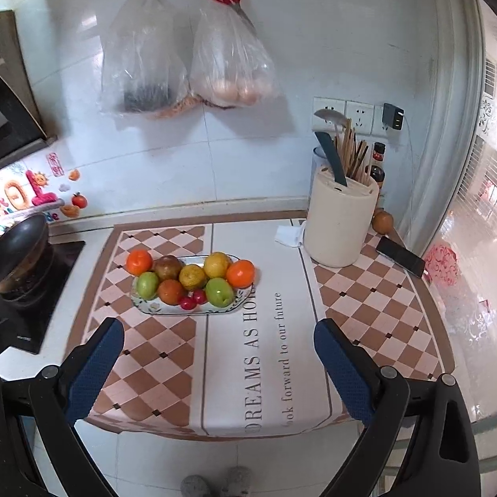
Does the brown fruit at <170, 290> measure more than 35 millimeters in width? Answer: Yes
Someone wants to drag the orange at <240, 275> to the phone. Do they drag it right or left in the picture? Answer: right
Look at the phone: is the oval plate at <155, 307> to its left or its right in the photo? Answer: left
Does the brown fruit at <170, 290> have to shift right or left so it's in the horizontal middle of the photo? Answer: right
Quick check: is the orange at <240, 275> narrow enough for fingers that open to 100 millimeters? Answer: Yes
